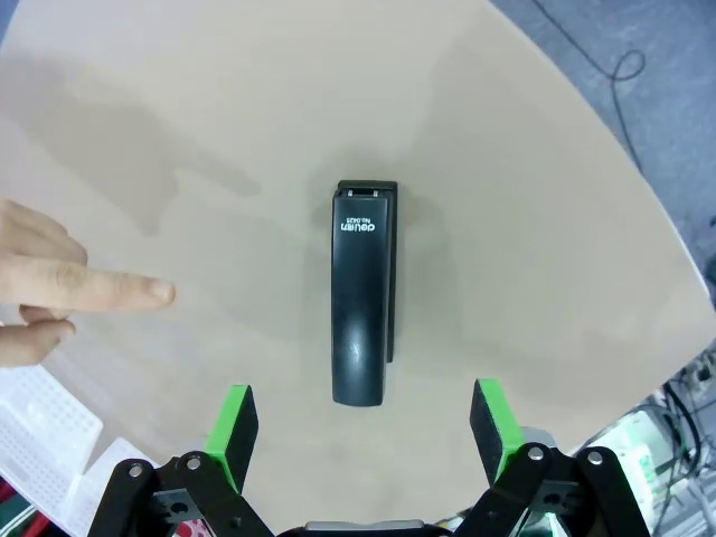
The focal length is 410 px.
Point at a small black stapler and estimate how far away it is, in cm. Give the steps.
Location: (364, 295)
Opposite edges: (361, 406), (365, 180)
Apparent size = sqrt((365 - 361)^2 + (406 - 180)^2) = 226 px
Actual size: about 12.1 cm
Depth = focal length * actual size / apparent size = 410 * 12.1 / 226 = 22.0 cm
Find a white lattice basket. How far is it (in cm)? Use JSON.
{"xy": [39, 449], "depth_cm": 45.8}
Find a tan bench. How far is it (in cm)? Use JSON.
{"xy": [225, 113], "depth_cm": 21.2}
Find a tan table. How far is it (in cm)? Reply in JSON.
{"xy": [538, 168], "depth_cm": 20.3}
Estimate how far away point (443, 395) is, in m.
0.279
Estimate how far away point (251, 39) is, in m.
0.192
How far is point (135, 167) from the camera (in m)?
0.233
